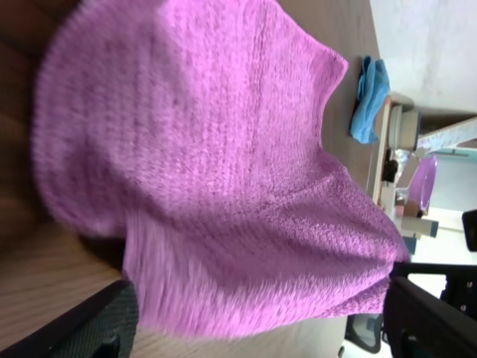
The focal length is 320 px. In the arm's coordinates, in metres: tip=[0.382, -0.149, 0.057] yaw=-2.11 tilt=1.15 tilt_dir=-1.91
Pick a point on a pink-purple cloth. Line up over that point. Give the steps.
Pink-purple cloth: pixel (185, 167)
Spot straight below the gripper: (90, 246)
Error right in the picture ≈ 0.052 m
Error up in the picture ≈ 0.020 m
Picture right, in the arm's axes = (cos(yaw), sin(yaw)) = (cos(-2.11), sin(-2.11)) = (-0.513, -0.858)
Picture up, in the arm's axes = (-sin(yaw), cos(yaw)) = (0.858, -0.513)
Move = error right × picture right + error up × picture up = 0.052 × (-0.513, -0.858) + 0.020 × (0.858, -0.513) = (-0.010, -0.055) m
Goal = tip + move = (0.382, -0.149) + (-0.010, -0.055) = (0.372, -0.204) m
Distance to move = √((-0.010)² + (-0.055)²) = 0.056 m
Lined up already (within 0.02 m)? 0.056 ≥ 0.02, so no
